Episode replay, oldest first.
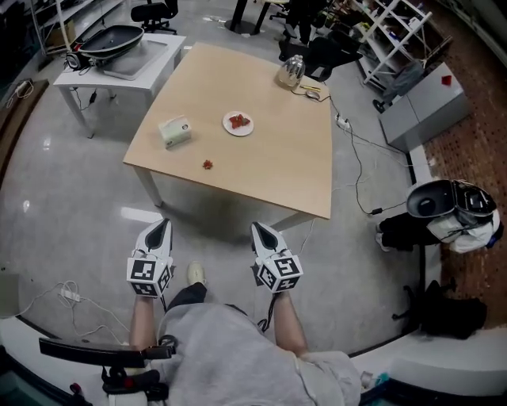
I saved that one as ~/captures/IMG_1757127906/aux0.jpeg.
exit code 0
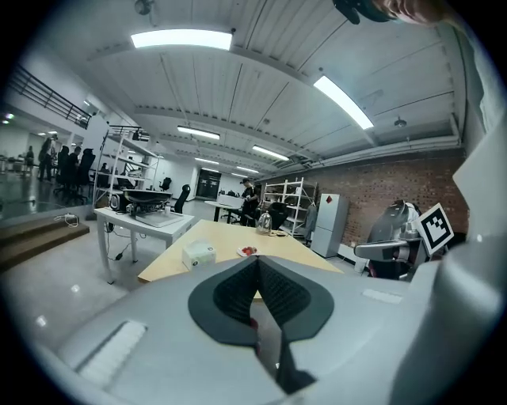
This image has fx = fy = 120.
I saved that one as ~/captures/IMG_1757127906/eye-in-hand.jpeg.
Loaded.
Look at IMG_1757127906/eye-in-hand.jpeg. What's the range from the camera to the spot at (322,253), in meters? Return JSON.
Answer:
{"estimate_m": 2.43}
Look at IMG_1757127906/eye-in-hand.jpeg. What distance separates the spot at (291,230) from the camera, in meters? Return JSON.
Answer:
{"estimate_m": 3.97}
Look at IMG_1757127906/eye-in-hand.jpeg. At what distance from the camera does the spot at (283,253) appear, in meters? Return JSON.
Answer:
{"estimate_m": 0.79}
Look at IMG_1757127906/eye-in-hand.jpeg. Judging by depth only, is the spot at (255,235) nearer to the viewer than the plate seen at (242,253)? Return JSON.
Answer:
{"estimate": false}
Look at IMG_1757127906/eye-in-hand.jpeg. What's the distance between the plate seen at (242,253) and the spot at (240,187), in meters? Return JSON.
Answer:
{"estimate_m": 5.12}
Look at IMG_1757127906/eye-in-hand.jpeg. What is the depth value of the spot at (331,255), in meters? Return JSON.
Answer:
{"estimate_m": 2.45}
